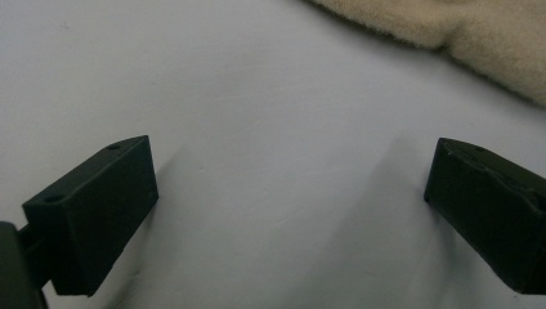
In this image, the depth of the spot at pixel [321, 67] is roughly 122 mm.
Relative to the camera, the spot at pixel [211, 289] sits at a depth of 86 mm.
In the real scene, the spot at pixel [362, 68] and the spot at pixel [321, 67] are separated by 18 mm, point to point.
